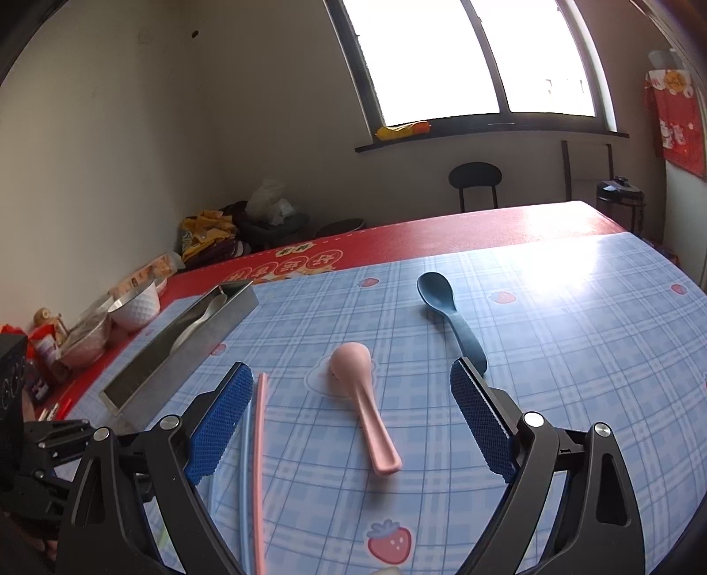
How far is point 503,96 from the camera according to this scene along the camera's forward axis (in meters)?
0.94

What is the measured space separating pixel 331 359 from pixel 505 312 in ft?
0.58

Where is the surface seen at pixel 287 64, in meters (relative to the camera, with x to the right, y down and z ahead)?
(-0.303, -1.136, 0.974)

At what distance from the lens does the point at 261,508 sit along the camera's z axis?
132 mm

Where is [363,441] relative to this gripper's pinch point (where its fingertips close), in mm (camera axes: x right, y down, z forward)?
(9, 66, 41)

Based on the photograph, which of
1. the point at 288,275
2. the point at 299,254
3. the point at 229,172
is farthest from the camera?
the point at 229,172

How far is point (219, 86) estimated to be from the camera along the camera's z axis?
1.05 m

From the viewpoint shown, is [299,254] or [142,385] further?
[299,254]

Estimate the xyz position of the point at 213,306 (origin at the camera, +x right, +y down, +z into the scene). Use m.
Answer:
(-0.221, 0.020, 0.408)

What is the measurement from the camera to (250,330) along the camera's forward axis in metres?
0.35

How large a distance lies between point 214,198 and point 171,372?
4.173ft

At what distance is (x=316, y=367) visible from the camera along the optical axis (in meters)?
0.25

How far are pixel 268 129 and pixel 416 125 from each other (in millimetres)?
729

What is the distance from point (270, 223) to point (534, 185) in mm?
1278

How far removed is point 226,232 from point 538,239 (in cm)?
106.1

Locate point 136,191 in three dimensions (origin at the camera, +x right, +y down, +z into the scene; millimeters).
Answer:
(-863, -416, 803)

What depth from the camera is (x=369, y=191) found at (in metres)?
1.24

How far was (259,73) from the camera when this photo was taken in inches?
39.79

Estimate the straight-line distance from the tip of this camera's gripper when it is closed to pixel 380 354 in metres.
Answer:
0.12

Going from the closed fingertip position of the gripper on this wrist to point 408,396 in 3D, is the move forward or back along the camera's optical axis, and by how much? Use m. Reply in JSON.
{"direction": "forward", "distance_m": 0.065}

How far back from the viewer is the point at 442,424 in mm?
164

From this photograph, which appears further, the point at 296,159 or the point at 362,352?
the point at 296,159

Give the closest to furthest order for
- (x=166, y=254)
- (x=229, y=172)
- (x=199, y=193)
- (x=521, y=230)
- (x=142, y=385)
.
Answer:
(x=142, y=385)
(x=521, y=230)
(x=166, y=254)
(x=199, y=193)
(x=229, y=172)

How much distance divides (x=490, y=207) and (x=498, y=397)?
49.82 inches

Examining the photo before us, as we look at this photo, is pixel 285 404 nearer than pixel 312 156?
Yes

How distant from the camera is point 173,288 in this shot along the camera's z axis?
0.67 meters

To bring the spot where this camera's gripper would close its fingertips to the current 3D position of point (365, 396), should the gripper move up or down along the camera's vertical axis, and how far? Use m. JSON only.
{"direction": "down", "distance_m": 0.041}
